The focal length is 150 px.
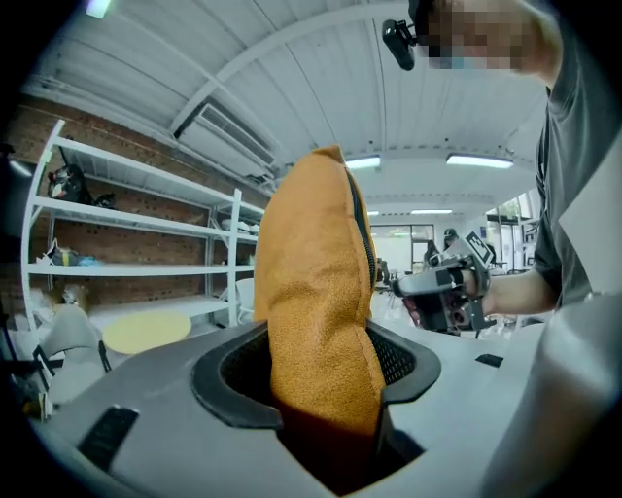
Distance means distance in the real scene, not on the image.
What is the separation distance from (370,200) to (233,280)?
3846mm

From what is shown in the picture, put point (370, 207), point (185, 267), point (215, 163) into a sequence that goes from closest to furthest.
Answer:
point (185, 267)
point (215, 163)
point (370, 207)

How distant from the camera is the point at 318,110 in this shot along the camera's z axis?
1.367 meters

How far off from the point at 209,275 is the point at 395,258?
18.857 feet

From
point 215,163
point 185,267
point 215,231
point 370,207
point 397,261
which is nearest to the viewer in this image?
point 185,267

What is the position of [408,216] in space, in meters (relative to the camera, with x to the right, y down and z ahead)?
(3.679, -1.207, 5.061)

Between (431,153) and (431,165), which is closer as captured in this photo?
(431,153)

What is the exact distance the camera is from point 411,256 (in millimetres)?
4977

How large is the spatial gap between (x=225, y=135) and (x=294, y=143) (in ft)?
3.320

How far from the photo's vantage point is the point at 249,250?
2.622 meters

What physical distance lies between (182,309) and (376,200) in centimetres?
453.3

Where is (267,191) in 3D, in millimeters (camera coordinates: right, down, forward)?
(-943, -1163, 2846)

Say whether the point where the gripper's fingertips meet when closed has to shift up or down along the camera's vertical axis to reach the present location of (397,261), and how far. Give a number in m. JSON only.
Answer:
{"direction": "down", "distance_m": 0.471}

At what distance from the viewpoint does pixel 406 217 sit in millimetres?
5081

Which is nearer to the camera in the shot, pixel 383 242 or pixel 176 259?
pixel 176 259

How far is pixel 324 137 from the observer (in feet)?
6.042

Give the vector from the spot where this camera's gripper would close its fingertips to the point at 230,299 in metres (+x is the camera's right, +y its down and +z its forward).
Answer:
(-1.009, 0.571, 1.480)

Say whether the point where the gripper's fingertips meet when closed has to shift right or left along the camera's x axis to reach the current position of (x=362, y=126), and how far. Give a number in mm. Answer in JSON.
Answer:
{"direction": "right", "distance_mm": 644}

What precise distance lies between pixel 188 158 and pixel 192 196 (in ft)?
2.308

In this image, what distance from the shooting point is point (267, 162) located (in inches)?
80.04

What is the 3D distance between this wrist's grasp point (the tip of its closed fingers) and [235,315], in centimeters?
196.7

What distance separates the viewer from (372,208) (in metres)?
4.128

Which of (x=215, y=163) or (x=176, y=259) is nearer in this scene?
(x=176, y=259)

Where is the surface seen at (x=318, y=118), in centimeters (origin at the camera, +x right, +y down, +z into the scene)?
(5.9, -161.9, 148.9)

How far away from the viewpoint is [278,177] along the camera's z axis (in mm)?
2714

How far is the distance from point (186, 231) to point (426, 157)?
3498mm

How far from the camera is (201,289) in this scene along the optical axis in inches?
70.24
